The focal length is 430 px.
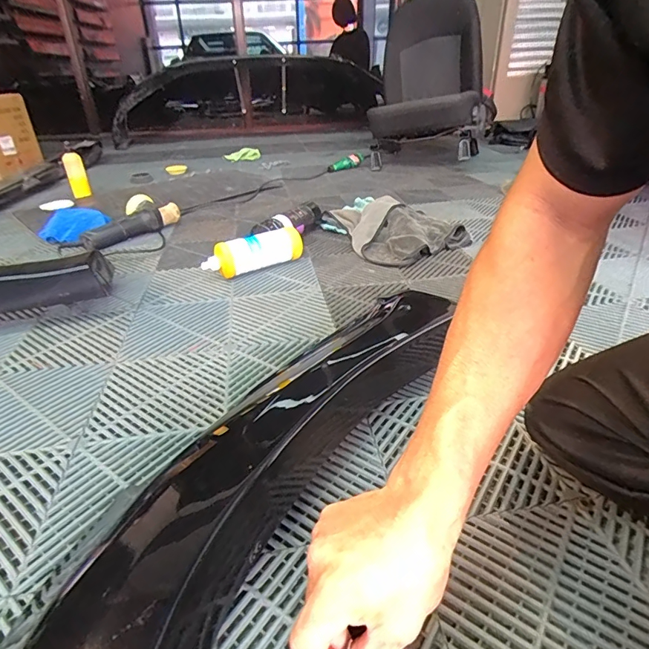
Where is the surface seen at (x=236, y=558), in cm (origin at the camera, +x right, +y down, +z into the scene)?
(-9.0, 23.8, 43.8)

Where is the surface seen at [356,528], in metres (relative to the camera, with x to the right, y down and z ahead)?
(0.020, 0.132, 0.278)

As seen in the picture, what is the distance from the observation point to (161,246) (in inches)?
46.53

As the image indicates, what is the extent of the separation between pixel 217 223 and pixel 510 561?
3.979 feet

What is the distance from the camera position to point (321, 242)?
119.6cm

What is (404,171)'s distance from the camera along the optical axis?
1.913 meters

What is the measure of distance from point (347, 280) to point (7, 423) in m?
0.675

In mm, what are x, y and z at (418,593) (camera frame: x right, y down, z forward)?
(57, 163, 260)

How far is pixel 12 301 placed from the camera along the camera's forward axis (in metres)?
0.796

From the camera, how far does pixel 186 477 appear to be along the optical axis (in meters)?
0.532

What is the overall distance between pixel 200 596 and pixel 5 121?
216.4 centimetres

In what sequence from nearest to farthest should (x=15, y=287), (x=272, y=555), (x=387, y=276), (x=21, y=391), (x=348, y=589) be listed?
(x=348, y=589), (x=272, y=555), (x=21, y=391), (x=15, y=287), (x=387, y=276)

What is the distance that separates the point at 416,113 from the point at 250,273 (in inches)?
51.42

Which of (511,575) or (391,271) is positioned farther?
(391,271)

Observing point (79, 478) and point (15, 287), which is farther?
point (15, 287)

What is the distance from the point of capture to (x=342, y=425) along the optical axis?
1.990ft

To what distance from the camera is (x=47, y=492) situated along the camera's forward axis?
20.42 inches

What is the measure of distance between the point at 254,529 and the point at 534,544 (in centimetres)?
29.4

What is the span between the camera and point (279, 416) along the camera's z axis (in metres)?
0.582

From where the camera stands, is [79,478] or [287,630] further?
[79,478]

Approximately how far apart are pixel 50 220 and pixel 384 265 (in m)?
0.998

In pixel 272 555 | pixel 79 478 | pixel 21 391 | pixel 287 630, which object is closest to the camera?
pixel 287 630

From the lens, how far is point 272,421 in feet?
1.901
